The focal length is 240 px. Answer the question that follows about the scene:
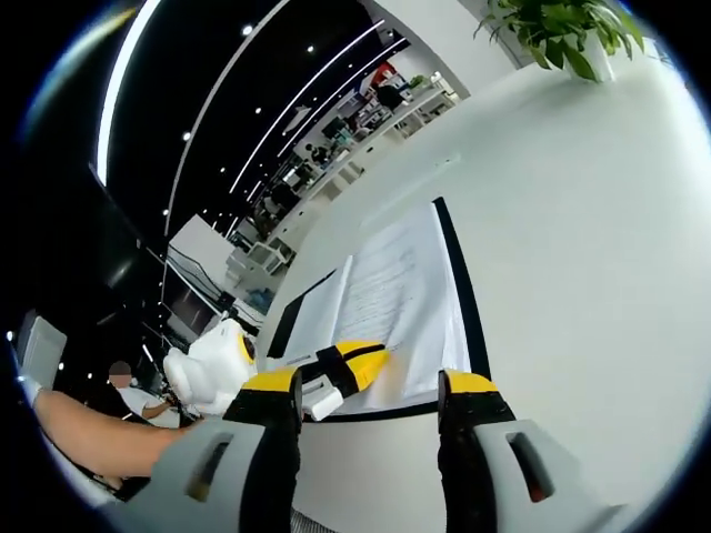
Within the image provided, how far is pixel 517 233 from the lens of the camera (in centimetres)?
20.4

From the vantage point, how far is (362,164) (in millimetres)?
2315

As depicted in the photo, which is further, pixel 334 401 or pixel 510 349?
pixel 334 401

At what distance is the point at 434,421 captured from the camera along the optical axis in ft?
0.498

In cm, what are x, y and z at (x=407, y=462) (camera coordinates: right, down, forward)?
(3.3, 15.2, 13.9)

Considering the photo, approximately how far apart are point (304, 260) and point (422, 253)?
58.2 cm

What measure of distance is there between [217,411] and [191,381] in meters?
0.036

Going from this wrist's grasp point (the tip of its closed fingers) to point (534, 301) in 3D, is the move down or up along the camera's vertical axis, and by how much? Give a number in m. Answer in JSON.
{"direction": "up", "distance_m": 0.038}

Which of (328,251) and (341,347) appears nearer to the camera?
(341,347)

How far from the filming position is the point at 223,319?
573 mm

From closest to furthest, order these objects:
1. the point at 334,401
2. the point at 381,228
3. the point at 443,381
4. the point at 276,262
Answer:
the point at 443,381 < the point at 334,401 < the point at 381,228 < the point at 276,262

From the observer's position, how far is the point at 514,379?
5.02 inches

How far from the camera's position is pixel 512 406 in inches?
4.54

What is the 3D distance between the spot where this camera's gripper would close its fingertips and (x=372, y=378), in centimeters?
9.3

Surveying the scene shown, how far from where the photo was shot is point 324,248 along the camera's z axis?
2.303ft

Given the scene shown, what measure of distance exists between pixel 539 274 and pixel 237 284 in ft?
14.780

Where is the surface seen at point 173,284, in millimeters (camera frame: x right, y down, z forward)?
(-604, 42, 559)

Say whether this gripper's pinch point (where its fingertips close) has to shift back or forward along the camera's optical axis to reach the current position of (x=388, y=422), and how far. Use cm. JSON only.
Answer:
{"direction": "forward", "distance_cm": 5.5}

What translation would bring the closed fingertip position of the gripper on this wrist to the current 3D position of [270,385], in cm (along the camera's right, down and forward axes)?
(-4.5, -1.2, -3.8)

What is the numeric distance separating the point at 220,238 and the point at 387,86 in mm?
4411

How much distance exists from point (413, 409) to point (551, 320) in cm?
13.3

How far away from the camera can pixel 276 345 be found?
507mm

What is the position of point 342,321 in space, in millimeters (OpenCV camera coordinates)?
(-32, 72, 331)

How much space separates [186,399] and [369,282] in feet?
0.914

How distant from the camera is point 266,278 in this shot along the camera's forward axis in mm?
3517

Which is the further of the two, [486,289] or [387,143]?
[387,143]

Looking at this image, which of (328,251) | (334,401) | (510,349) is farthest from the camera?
(328,251)
